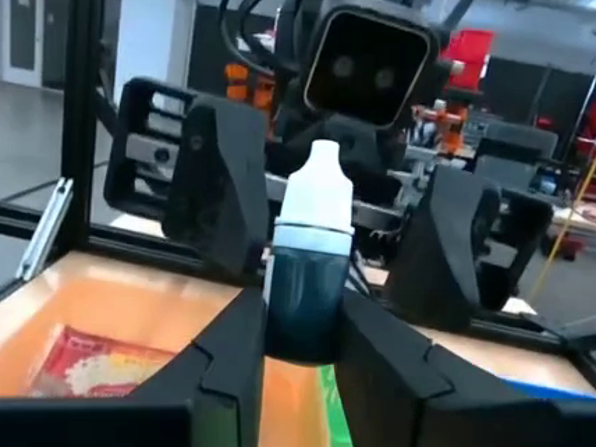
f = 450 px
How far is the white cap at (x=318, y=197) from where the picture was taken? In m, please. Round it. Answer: Around 0.10 m
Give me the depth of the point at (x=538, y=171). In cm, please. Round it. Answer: Around 230 cm
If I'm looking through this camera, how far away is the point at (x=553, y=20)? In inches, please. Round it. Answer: Around 164 in
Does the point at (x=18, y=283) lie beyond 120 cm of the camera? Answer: No
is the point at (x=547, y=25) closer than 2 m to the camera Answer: No
